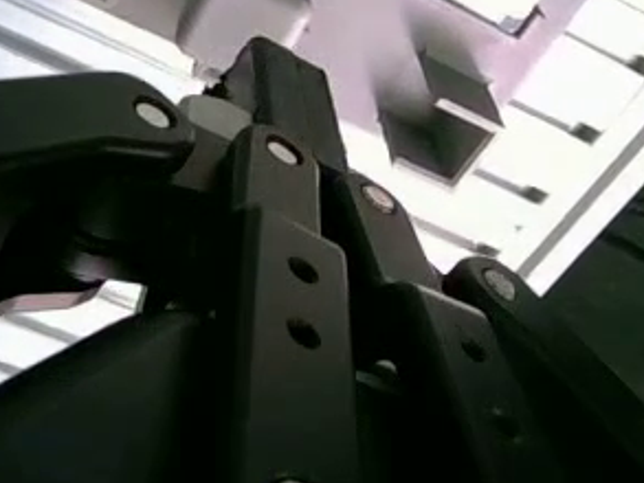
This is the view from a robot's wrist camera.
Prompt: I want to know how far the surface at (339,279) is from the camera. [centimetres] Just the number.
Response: 10

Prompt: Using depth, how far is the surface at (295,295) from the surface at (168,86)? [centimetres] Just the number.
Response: 32

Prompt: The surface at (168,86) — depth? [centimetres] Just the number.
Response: 39

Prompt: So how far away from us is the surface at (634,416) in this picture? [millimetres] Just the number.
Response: 114

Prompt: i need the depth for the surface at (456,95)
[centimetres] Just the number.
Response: 37

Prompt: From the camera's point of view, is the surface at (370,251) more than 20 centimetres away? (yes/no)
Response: No

